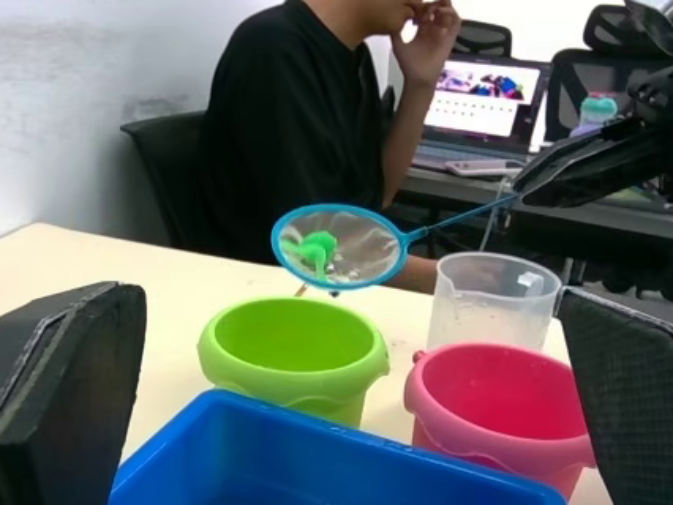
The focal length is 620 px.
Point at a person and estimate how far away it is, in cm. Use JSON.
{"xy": [308, 115], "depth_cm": 86.5}
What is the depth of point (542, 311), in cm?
38.6
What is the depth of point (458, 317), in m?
0.419
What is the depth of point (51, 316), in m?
0.074
